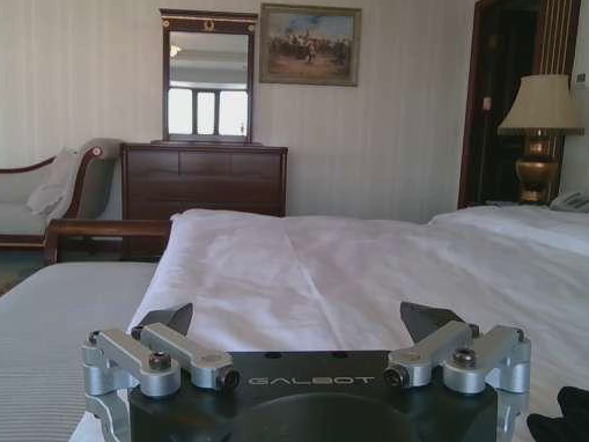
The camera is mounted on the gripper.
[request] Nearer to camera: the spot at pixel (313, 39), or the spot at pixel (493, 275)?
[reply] the spot at pixel (493, 275)
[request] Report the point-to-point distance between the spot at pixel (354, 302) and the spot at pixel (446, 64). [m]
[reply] 3.50 metres
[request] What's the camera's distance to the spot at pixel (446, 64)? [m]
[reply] 3.78 metres
